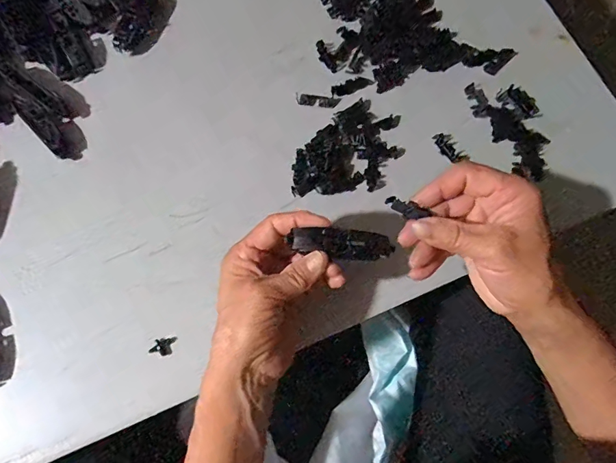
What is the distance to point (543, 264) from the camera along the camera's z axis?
0.886ft

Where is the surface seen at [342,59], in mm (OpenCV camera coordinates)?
(34, -171, 416)

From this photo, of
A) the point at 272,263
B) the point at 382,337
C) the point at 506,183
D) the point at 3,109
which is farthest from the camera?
the point at 382,337

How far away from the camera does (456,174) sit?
0.29 metres

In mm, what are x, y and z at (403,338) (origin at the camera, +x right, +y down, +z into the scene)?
(119, 133, 523)

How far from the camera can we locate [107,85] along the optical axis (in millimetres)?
414

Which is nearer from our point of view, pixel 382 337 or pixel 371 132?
pixel 371 132

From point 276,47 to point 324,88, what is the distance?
7.5 cm

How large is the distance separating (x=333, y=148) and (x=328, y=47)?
0.373 feet

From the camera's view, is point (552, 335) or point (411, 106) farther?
point (411, 106)

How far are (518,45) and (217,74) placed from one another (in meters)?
0.32

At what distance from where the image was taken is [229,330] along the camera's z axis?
0.912 feet

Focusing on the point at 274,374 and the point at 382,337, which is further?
the point at 382,337

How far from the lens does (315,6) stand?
1.431 ft

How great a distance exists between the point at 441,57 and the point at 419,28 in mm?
38

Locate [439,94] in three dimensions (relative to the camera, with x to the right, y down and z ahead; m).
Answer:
(0.129, -0.133, 0.410)

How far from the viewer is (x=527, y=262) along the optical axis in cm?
27.1

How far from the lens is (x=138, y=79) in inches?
16.44

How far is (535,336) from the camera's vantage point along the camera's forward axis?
0.30m

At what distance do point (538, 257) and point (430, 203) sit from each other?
0.08 metres

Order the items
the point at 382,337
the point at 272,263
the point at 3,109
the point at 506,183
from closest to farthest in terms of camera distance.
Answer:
the point at 506,183 < the point at 272,263 < the point at 3,109 < the point at 382,337

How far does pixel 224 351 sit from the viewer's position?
27.8 centimetres

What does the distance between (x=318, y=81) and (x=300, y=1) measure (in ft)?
0.34
